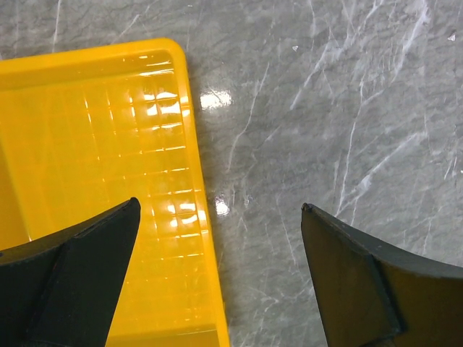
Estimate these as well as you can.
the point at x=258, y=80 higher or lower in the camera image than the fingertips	Higher.
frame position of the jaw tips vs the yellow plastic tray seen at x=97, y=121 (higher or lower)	Lower.
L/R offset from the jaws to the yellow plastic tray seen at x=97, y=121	Left: 150 mm.
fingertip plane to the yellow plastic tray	172 mm.
